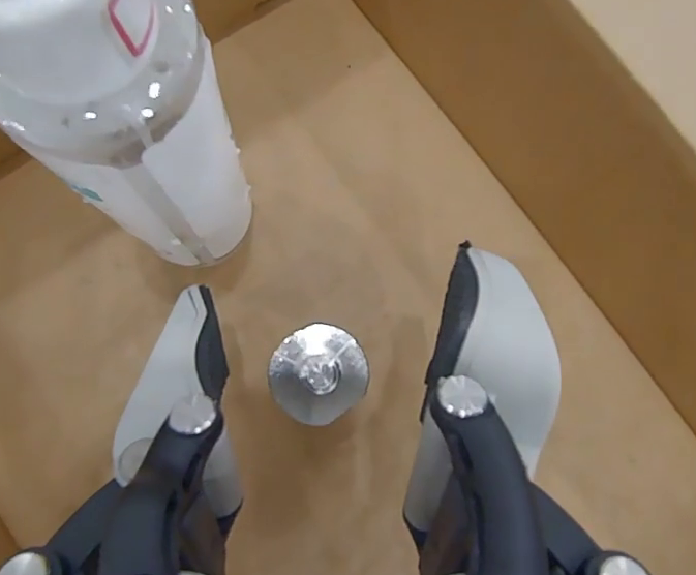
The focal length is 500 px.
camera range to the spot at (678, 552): 0.16 meters
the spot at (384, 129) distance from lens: 0.18 meters
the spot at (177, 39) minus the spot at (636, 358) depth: -0.09 meters
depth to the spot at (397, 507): 0.16 meters
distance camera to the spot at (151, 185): 0.10 meters
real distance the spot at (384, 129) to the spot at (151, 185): 0.10 meters
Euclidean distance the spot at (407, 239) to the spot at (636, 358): 0.09 meters
